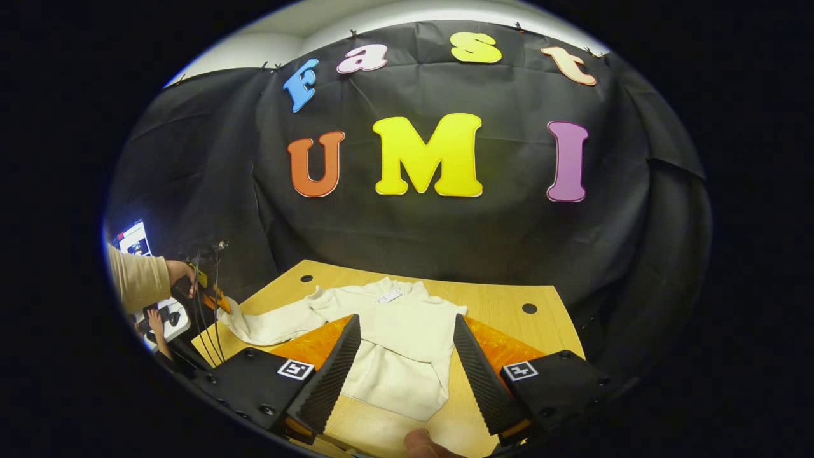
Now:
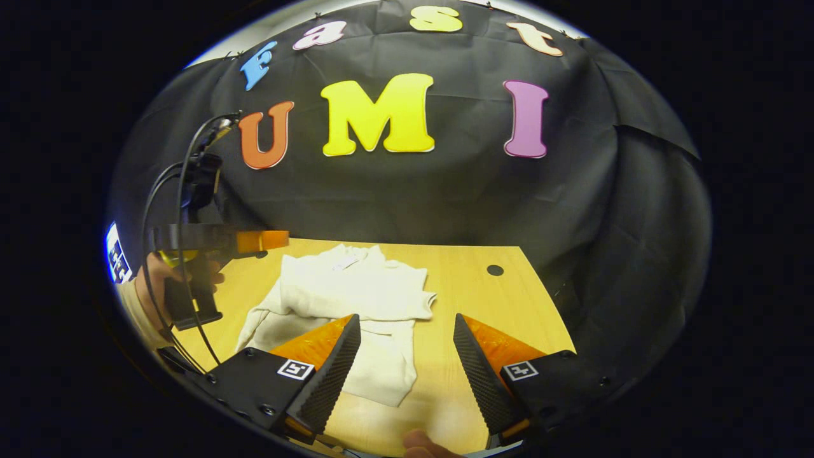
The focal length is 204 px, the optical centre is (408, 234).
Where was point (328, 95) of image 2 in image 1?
[380, 131]
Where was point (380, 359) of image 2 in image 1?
[418, 382]
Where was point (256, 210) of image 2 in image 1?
[303, 236]
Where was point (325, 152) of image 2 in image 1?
[378, 190]
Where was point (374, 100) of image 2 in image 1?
[425, 141]
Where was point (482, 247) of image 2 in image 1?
[519, 286]
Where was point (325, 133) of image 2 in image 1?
[378, 170]
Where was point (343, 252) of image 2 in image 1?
[388, 285]
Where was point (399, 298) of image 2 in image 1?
[440, 333]
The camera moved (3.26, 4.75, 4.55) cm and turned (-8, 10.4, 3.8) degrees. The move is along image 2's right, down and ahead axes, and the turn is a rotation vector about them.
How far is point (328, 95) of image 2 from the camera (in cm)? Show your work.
Match in image 1: (380, 131)
Lens distortion: too large to triangulate
Depth by eye ≈ 49.4 cm
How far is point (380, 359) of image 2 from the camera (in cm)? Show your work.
Match in image 1: (418, 382)
Lens distortion: too large to triangulate
Depth by eye ≈ 32.9 cm
